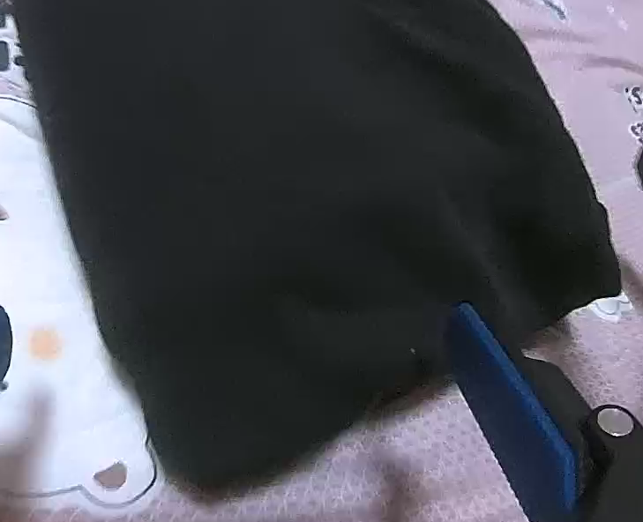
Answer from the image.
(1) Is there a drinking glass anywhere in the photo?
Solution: No, there is no drinking glass in the photo.
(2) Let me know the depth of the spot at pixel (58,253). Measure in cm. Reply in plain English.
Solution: Seen from the camera, the spot at pixel (58,253) lies at a depth of 16.0 centimeters.
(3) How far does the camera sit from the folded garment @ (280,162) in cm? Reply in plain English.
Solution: The range from the camera to the folded garment @ (280,162) is 14.7 centimeters.
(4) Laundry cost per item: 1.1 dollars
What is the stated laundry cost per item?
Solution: 1.1 dollars
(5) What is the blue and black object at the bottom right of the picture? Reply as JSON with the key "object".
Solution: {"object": "gripper jaw"}
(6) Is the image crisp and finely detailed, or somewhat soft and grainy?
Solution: Somewhat soft and grainy
